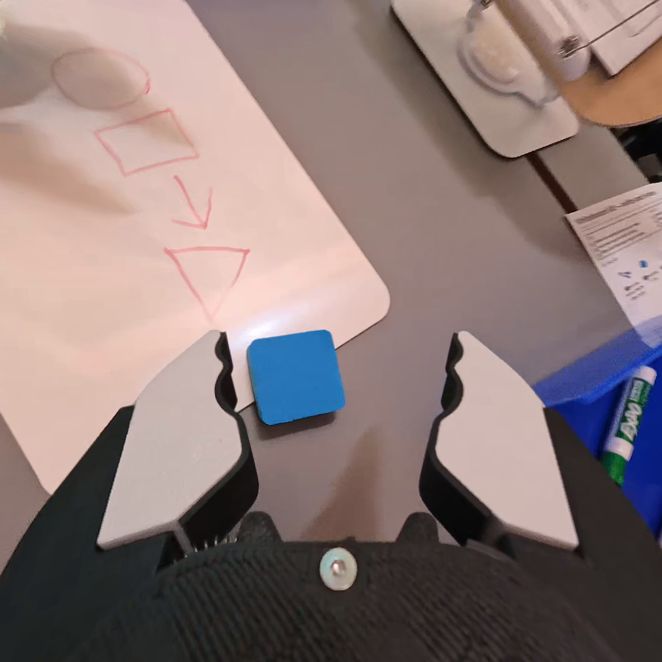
- Verify: point (49,328) has smaller depth from the camera than point (616,294). (yes/no)
= yes
- Which of point (285,526) and point (456,352) is at the front, depth-wise?
= point (456,352)
- Given point (537,503) and point (15,293), return the one closer to the camera.
= point (537,503)
